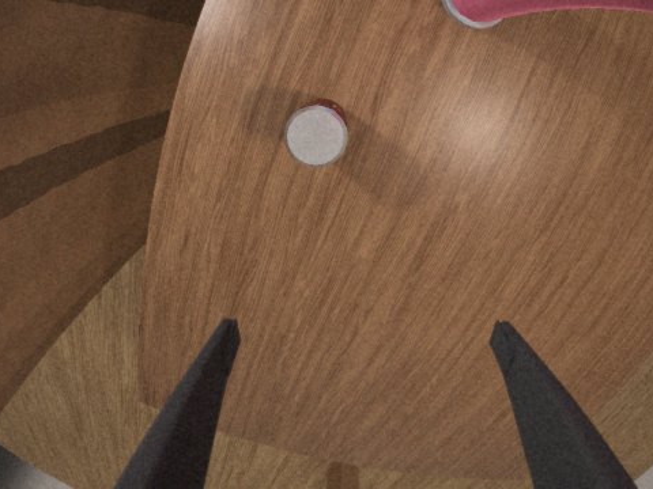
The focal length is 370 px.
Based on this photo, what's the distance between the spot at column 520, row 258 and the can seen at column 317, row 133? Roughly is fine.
403 millimetres
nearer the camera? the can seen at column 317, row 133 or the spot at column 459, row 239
the can seen at column 317, row 133
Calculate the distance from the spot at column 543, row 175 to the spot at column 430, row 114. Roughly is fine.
204 millimetres
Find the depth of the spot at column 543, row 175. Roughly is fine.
485 millimetres
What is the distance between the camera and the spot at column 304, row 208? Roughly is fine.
529 millimetres
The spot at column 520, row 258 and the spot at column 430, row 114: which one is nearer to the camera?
the spot at column 430, row 114
